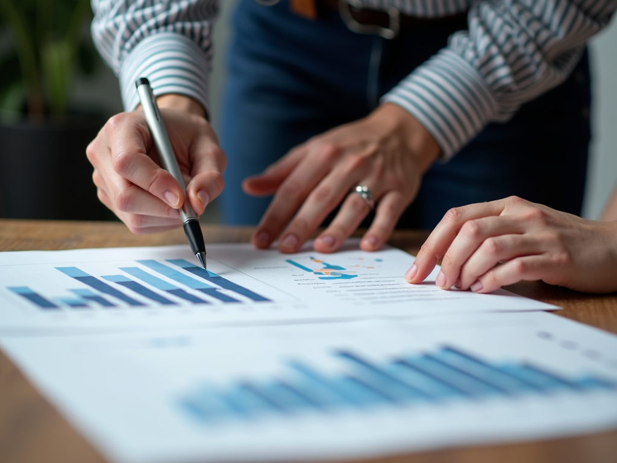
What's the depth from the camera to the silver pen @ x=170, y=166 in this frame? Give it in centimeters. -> Roughly 64.9 cm from the viewpoint.
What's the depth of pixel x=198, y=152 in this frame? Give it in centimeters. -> Roughly 68.4 cm from the viewpoint.
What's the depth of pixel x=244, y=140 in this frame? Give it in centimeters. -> Roughly 96.2 cm from the viewpoint.
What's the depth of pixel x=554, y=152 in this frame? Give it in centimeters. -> Roughly 90.3 cm from the viewpoint.
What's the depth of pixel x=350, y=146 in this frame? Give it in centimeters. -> Roughly 75.9 cm from the viewpoint.
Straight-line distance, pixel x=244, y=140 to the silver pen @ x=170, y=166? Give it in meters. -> My estimate is 0.317 m.
